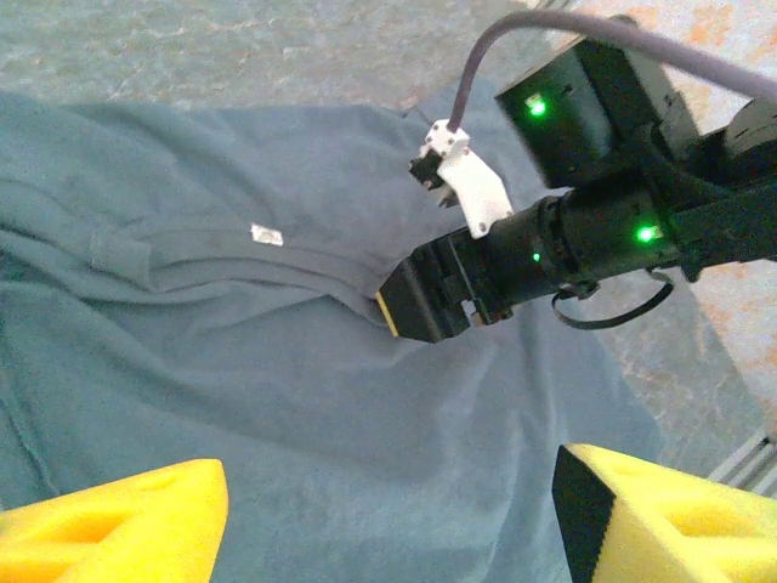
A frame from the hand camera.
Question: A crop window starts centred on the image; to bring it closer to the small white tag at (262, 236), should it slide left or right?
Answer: left

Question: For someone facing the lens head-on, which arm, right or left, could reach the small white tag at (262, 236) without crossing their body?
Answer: right

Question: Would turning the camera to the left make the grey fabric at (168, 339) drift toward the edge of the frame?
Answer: no

